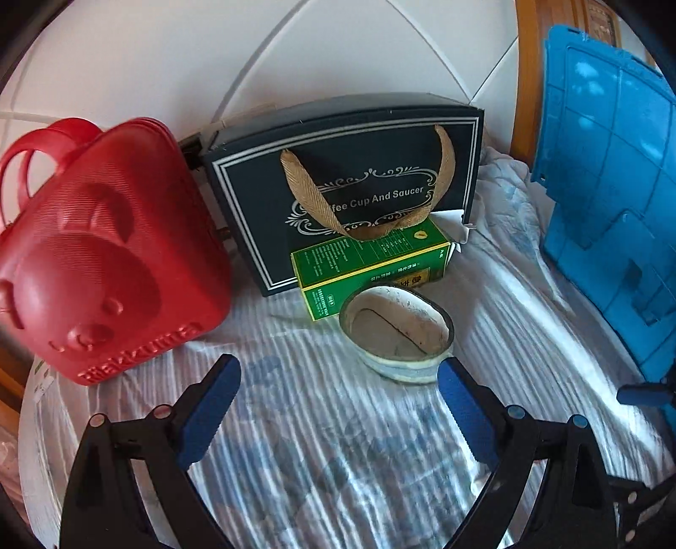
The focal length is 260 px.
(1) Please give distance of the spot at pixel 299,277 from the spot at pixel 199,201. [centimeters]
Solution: 12.2
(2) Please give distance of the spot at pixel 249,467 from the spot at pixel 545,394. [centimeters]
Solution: 28.0
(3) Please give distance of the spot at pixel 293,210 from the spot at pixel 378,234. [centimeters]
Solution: 8.5
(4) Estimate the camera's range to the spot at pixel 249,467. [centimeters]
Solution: 17.4
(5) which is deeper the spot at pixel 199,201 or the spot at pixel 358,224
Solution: spot at pixel 358,224
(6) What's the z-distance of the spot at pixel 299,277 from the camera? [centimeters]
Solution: 24.0
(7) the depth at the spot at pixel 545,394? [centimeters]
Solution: 17.2
